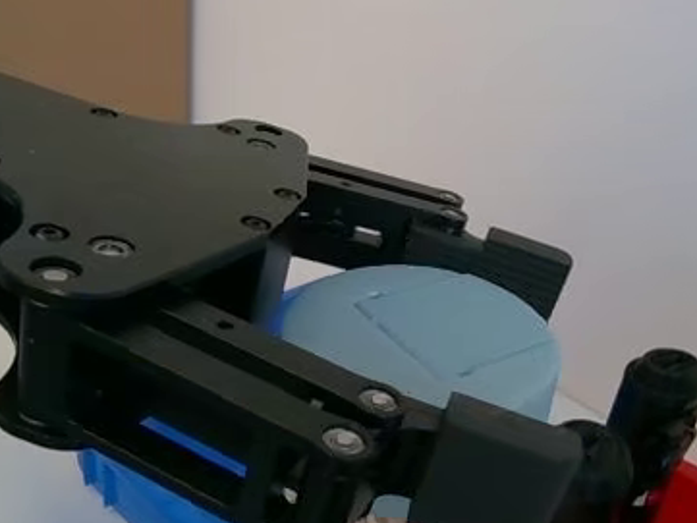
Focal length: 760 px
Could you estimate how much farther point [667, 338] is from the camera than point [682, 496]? 0.092 m.
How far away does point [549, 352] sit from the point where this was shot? I'd estimate 0.122 m.
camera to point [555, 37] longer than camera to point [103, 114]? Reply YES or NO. YES
